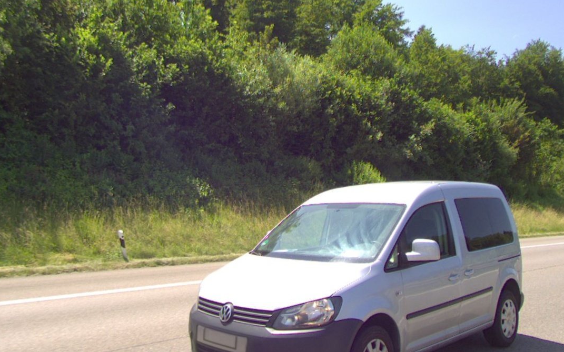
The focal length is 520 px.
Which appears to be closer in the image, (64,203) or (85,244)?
(85,244)

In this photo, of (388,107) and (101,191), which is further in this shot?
(388,107)

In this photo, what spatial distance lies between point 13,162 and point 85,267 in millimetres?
7080

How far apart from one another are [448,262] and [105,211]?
15161mm

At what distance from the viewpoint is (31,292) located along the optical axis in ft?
29.1

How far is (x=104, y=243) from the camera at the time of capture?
53.1 feet

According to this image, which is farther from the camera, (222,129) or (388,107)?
(388,107)

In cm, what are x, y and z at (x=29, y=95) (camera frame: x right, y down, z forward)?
(-1048, -324, 2083)

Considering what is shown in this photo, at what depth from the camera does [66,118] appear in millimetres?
21530

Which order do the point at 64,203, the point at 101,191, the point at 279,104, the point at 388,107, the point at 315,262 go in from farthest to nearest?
the point at 388,107
the point at 279,104
the point at 101,191
the point at 64,203
the point at 315,262

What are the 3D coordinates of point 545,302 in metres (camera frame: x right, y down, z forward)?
(4.23, 2.00, 8.93)

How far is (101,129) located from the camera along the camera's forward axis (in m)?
22.2

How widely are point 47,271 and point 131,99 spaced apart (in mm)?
11755

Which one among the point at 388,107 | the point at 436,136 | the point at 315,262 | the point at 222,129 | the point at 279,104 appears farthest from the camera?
the point at 436,136

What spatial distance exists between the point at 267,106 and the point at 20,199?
1533 centimetres

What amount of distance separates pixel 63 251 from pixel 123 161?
635cm

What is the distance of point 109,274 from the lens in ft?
38.3

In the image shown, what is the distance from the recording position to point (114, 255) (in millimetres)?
14202

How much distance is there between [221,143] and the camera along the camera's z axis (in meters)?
27.5

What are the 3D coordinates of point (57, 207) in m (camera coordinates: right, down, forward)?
(-7.64, 1.00, 17.03)

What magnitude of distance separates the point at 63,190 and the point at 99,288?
9263 mm

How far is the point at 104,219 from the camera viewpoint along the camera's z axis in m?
17.4

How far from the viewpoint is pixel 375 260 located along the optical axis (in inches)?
184
